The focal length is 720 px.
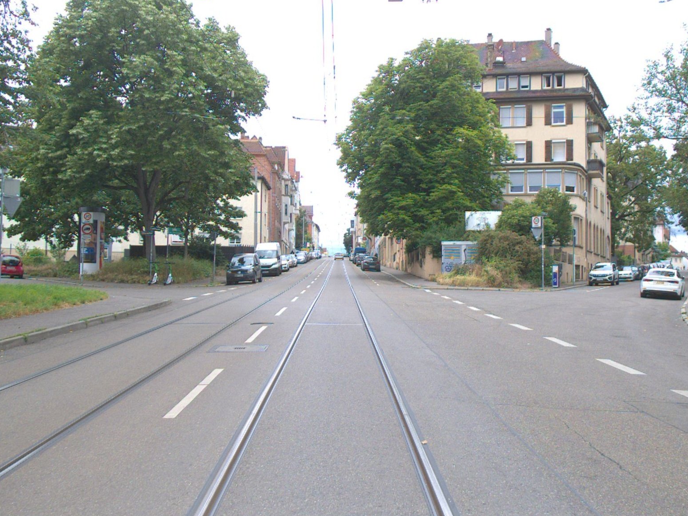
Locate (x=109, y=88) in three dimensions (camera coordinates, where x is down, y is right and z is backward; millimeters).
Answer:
(-8632, -12510, -38656)

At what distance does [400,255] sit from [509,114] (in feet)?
53.2

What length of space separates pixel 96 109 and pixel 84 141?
3.49 m

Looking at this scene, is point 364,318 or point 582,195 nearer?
point 364,318

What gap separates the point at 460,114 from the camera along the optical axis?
176ft

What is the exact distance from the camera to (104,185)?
138 ft

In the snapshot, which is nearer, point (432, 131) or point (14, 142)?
point (14, 142)

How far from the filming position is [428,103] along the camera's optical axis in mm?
52296

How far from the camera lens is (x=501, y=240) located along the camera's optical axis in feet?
142

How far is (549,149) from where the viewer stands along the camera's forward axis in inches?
2592

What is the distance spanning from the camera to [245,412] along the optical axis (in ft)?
23.3

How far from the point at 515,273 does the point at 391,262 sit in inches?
1546

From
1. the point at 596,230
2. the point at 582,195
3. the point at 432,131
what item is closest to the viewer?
the point at 432,131

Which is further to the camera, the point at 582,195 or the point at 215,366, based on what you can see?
the point at 582,195

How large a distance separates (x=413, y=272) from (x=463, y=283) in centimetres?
1660

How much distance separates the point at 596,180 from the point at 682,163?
2599cm

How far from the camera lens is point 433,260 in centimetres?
4867

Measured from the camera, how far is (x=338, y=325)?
16.2 m

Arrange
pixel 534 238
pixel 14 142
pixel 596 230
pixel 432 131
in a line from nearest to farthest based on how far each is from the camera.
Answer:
1. pixel 14 142
2. pixel 534 238
3. pixel 432 131
4. pixel 596 230

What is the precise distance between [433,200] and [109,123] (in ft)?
75.3

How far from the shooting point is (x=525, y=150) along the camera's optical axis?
66.5 meters

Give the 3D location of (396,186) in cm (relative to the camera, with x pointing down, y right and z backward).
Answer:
(-517, 395, -5418)

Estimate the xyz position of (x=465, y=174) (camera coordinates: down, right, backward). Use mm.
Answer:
(-5815, 8851, -52016)
